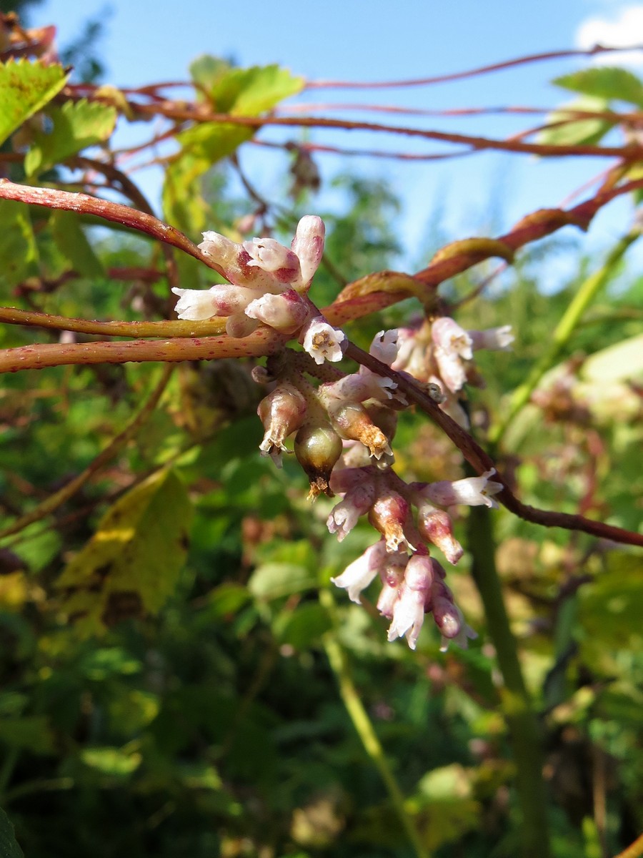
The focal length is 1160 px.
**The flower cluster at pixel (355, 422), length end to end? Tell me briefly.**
Looks like 1.1 inches.

